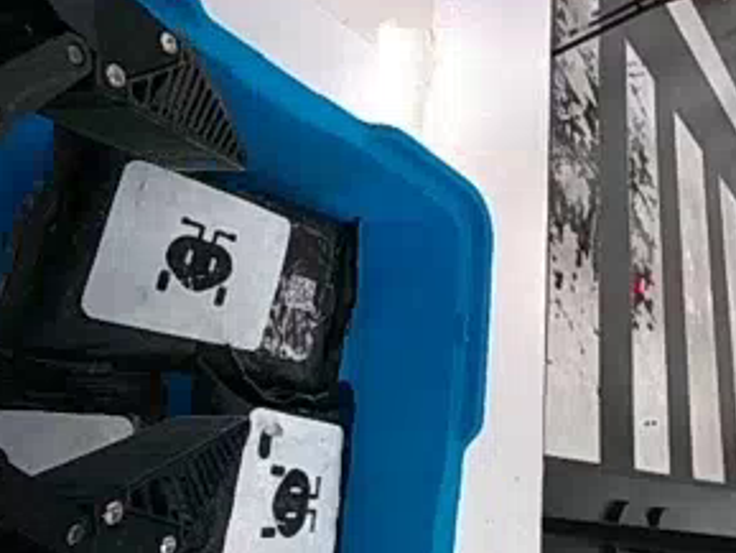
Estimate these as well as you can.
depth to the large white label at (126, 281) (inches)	7
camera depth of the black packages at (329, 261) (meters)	0.26
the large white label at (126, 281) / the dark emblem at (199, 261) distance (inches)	1
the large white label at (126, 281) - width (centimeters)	7
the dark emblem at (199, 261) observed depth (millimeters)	205
